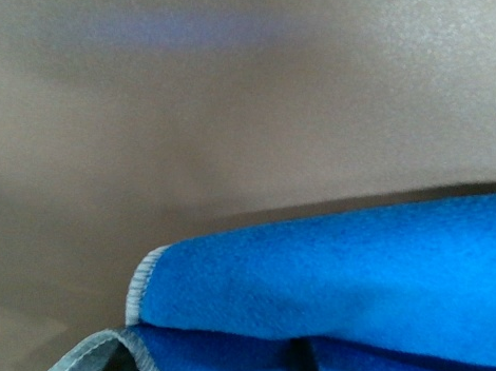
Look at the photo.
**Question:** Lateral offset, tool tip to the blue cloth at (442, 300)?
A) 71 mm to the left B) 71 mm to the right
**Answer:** B) 71 mm to the right

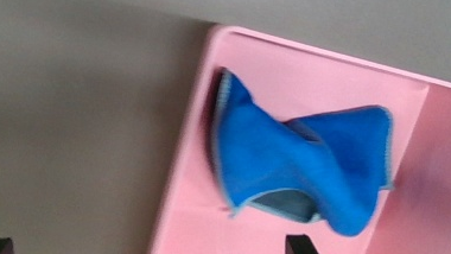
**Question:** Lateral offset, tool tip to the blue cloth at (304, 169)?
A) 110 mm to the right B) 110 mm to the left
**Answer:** A) 110 mm to the right

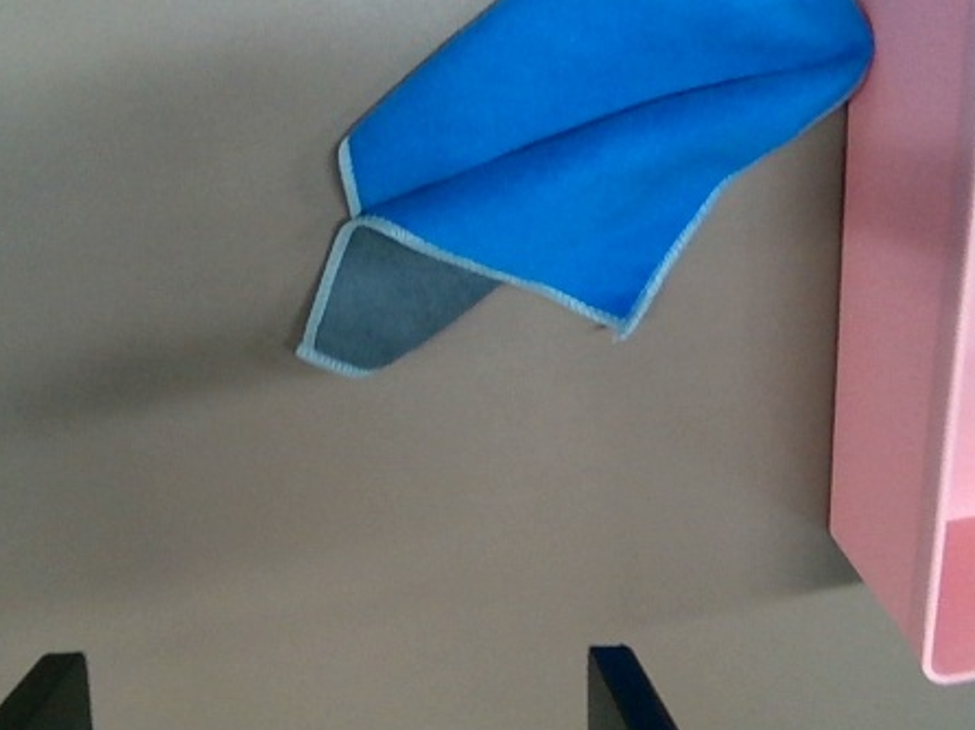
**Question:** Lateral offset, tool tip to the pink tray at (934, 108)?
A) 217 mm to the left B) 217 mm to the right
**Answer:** B) 217 mm to the right

